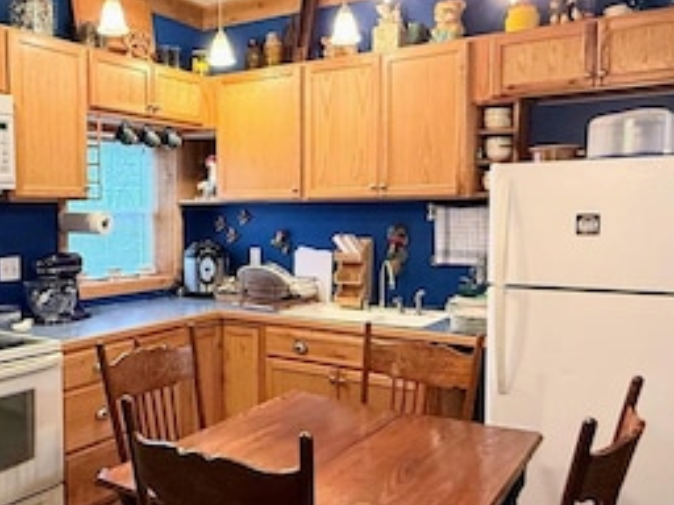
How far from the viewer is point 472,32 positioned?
3727 mm

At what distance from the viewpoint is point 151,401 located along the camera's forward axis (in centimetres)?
224

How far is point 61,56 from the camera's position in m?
3.10

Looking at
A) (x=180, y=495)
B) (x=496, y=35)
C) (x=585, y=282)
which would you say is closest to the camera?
(x=180, y=495)

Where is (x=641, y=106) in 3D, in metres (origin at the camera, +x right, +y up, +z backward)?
(1.32, 0.64, -3.33)

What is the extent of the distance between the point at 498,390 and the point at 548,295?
42cm

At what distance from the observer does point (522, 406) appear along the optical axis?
2793 millimetres

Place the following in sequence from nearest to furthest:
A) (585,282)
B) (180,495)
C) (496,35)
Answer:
(180,495) < (585,282) < (496,35)

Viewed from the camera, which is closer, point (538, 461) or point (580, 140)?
point (538, 461)

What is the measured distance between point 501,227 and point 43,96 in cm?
206

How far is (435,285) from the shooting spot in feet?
12.4

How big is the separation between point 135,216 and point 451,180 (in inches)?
73.9

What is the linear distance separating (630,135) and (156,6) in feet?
8.68

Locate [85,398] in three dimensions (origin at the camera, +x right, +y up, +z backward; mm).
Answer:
(-1104, -638, -2882)

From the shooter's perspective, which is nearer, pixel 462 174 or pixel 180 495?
pixel 180 495

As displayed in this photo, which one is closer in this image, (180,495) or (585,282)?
(180,495)

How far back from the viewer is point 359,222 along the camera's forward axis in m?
3.97

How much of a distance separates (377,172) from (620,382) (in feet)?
4.98

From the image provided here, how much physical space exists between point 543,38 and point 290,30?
1502 millimetres

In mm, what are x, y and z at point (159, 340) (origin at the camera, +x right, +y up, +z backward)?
(-869, -427, -3236)

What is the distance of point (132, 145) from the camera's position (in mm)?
3907

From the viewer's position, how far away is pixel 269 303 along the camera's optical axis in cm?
376

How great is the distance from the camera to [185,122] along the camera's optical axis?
152 inches
